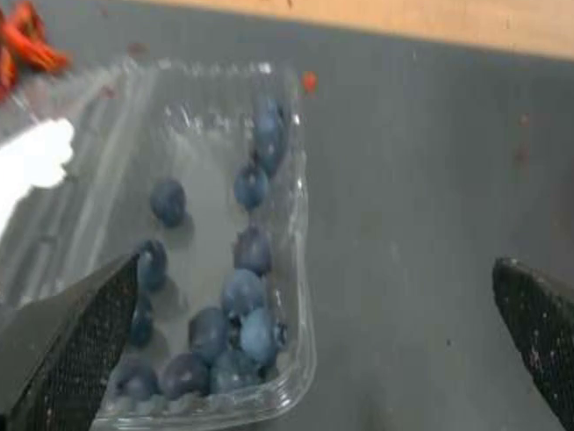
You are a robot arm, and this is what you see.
does the spot at pixel column 96, row 119 sit further than 100 mm away from the lens

Yes

What depth does the camera see the spot at pixel column 65, row 71 at? Tell me briefly.

About 348 mm from the camera.

Depth order question: does the spot at pixel column 422, row 25 come after the spot at pixel column 389, row 368 going away from the camera?

Yes

Checking: how far is the spot at pixel column 70, row 317 from my camera right now? Tell me briefly.

88 mm from the camera.

please estimate depth for the spot at pixel column 432, row 413
Tell me briefly.

Around 179 mm.

Please report the distance between the lens and the spot at pixel column 481, row 186. Tell me briefly.

Estimated at 271 mm.

How far is the spot at pixel column 70, row 317 from the spot at pixel column 422, row 25? Tell me briefly.

My estimate is 402 mm.

